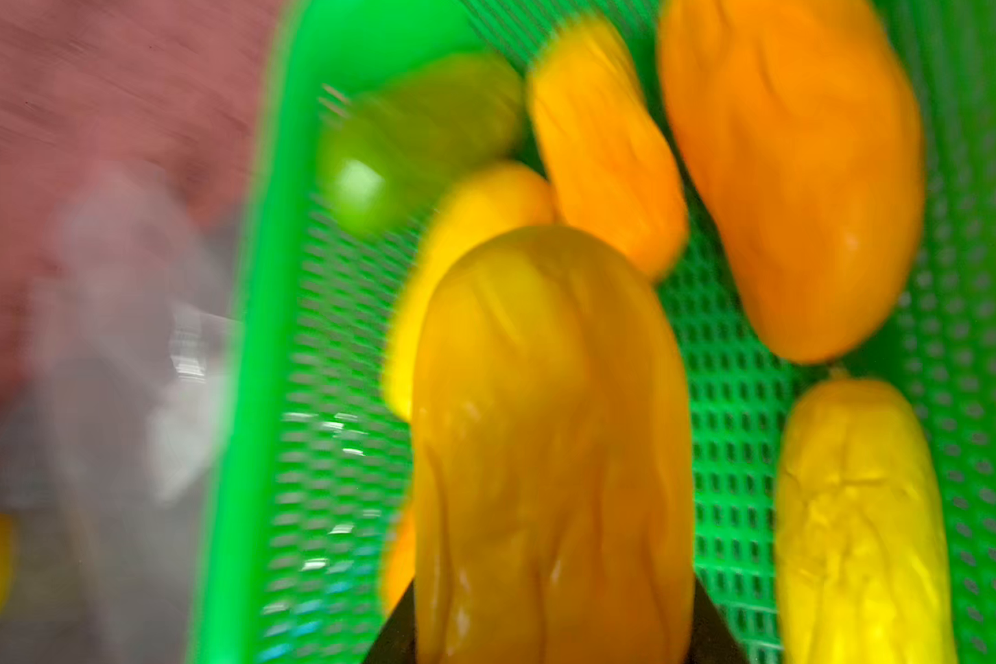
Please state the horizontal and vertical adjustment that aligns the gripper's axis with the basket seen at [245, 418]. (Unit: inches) 4.7 to the left, 0.9 down
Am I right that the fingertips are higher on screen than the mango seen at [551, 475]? no
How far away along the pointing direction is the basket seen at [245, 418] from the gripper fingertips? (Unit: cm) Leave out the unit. 8.0
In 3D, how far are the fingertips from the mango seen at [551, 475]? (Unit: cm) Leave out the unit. 3.8
